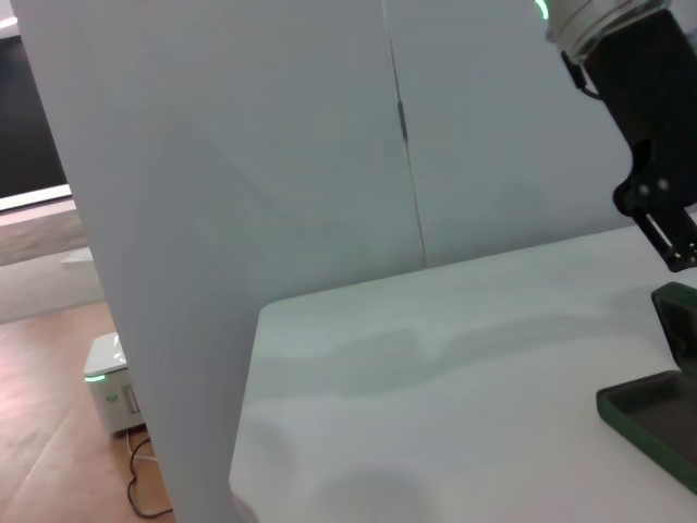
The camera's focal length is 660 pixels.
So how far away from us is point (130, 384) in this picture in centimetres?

196.5

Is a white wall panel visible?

yes

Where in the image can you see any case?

(653, 409)

